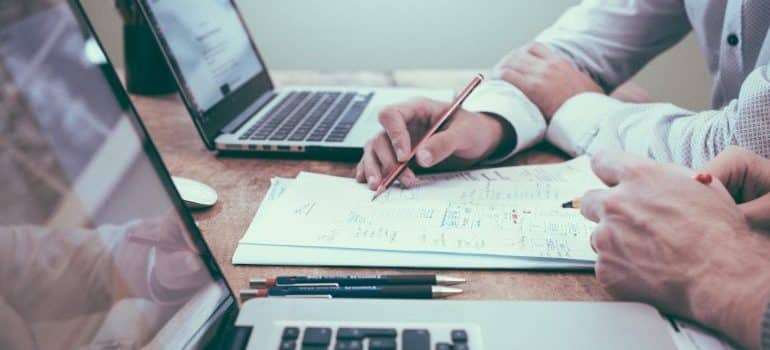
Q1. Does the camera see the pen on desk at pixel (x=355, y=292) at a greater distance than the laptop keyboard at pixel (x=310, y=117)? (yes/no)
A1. No.

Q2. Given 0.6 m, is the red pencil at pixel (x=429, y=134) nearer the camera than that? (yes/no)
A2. No.

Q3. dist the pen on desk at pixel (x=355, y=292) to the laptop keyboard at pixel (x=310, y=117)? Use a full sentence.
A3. The laptop keyboard at pixel (x=310, y=117) lies at a distance from the pen on desk at pixel (x=355, y=292) of about 32.3 cm.

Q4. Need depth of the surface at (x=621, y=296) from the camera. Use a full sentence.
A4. In this image, the depth of the surface at (x=621, y=296) is roughly 58.0 cm.

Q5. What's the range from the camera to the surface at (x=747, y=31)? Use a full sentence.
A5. Along the camera's viewing axis, the surface at (x=747, y=31) is 83.0 cm out.

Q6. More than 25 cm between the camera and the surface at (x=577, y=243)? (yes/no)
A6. Yes.

